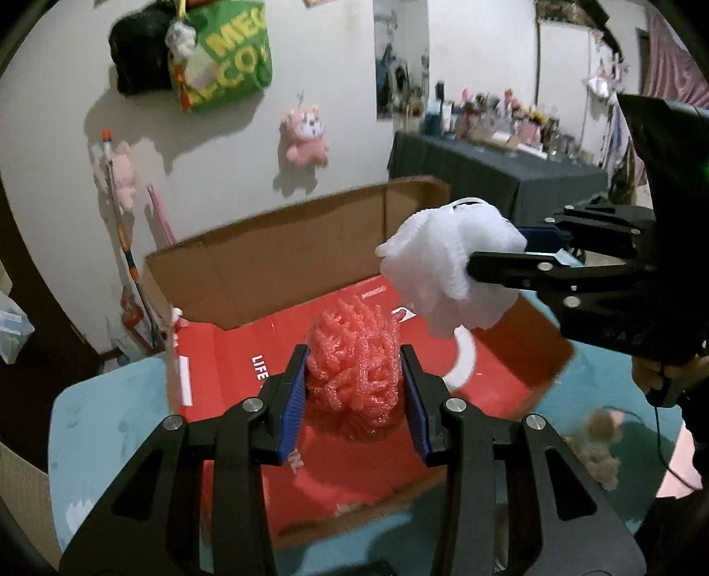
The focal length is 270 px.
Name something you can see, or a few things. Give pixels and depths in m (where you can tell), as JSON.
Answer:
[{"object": "dark-draped side table", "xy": [496, 172], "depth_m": 0.710}, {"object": "open cardboard box", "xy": [284, 248], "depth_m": 0.297}, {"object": "green tote bag", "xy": [231, 56]}, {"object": "light blue table", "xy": [115, 398]}, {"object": "white mesh pouf", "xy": [443, 265]}, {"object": "pink mesh pouf", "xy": [355, 364]}]

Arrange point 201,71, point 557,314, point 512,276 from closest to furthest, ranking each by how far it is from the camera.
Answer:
point 557,314, point 512,276, point 201,71

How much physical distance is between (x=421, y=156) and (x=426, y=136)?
0.333ft

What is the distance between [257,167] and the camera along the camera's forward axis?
958mm

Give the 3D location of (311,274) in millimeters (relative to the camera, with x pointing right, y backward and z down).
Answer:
(-50, -336, -10)

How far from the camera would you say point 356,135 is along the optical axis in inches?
41.36

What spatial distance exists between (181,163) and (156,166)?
10.4cm

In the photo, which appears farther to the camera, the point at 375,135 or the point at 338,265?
the point at 375,135

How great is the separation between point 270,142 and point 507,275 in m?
1.04

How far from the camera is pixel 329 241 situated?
31.9 cm

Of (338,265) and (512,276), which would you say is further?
(338,265)

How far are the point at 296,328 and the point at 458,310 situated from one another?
22.3 centimetres

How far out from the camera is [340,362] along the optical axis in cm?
10.0

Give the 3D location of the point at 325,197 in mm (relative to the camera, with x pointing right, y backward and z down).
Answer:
(-28, -283, -91)

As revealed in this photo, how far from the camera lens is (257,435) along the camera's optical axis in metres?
0.07

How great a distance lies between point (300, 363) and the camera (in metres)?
0.10

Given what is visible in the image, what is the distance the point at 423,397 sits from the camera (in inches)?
3.23

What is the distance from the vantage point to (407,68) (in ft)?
3.03
